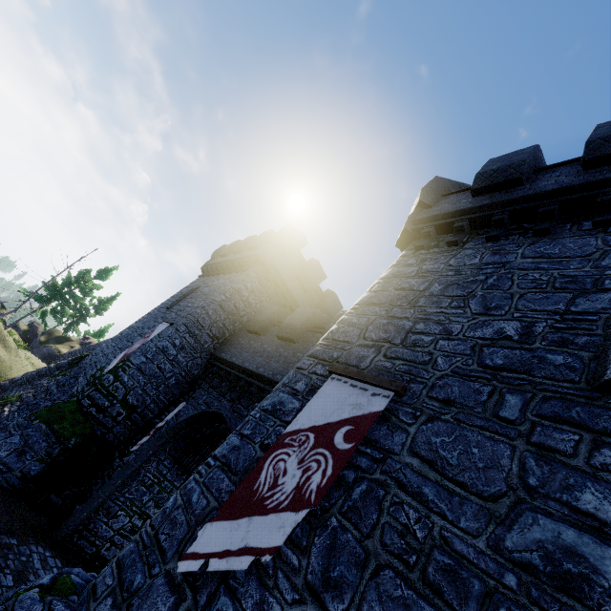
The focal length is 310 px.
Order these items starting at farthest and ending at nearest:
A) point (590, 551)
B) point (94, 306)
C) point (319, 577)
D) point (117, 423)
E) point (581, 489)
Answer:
1. point (94, 306)
2. point (117, 423)
3. point (319, 577)
4. point (581, 489)
5. point (590, 551)

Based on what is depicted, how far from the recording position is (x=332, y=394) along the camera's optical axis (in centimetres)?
573

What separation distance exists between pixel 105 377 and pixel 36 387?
249 inches

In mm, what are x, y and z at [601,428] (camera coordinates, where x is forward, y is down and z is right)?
(3342, 1342, 3243)

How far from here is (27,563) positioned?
896cm

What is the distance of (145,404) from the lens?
14.6 meters

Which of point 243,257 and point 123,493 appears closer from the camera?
point 123,493

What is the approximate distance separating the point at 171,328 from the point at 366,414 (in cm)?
1350

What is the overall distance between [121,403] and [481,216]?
1597cm

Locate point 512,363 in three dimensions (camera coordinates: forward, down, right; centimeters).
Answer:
(454, 86, 307)

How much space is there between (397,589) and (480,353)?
3.40 m

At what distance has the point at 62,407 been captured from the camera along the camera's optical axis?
12.6 metres

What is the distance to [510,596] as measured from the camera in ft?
8.73

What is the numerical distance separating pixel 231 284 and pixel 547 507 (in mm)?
16222

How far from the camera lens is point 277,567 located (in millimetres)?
3773

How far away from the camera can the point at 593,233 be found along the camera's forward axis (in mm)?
6055

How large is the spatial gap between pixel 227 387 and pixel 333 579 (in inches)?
422

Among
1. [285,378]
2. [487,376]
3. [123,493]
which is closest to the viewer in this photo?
[487,376]

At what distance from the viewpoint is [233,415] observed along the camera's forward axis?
1146 centimetres

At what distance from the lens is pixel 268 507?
442 centimetres

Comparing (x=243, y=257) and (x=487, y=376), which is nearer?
(x=487, y=376)

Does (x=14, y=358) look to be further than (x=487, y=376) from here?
Yes

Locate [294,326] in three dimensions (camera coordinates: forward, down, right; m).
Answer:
(13.17, 0.93, -0.47)
